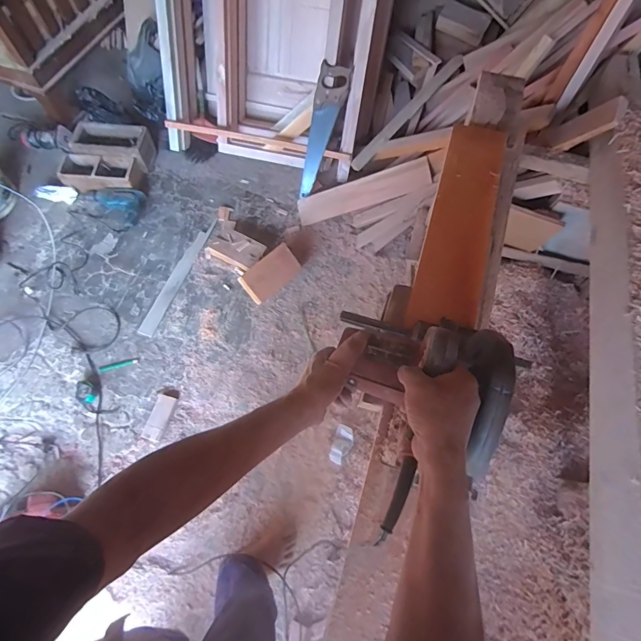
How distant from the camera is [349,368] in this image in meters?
0.516

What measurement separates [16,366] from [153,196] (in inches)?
33.11

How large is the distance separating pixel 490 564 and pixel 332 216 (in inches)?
51.18

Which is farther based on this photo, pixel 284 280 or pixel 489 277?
pixel 284 280

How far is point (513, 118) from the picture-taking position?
0.944 m

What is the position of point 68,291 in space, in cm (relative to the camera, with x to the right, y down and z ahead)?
(-97.1, -11.4, 148.4)

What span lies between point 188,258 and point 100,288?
350mm

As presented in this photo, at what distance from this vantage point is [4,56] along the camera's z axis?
1572mm

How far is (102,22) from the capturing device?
1.816 metres

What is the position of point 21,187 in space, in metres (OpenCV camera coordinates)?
(-1.375, -0.613, 1.761)

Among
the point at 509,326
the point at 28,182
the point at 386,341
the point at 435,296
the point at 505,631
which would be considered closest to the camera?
the point at 386,341

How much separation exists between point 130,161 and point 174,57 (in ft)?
1.494

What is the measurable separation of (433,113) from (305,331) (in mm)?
1101

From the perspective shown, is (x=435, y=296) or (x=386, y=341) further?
(x=435, y=296)

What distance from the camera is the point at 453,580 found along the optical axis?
333 mm

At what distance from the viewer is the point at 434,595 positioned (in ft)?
1.083

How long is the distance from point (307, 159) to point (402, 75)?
0.626 meters

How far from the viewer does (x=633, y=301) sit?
2.410ft

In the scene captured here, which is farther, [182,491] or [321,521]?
[321,521]

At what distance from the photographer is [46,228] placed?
5.175ft

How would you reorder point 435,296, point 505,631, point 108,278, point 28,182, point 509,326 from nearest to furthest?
point 435,296, point 505,631, point 509,326, point 108,278, point 28,182

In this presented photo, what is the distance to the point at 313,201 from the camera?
1662 millimetres

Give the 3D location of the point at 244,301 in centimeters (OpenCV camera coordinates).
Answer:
(-29.4, -7.5, 148.6)
